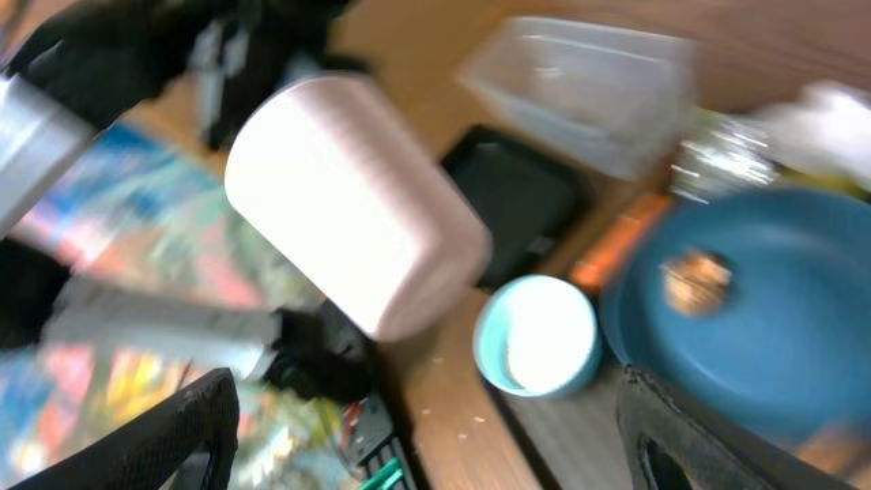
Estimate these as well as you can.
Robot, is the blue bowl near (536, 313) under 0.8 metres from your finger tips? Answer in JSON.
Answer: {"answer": true}
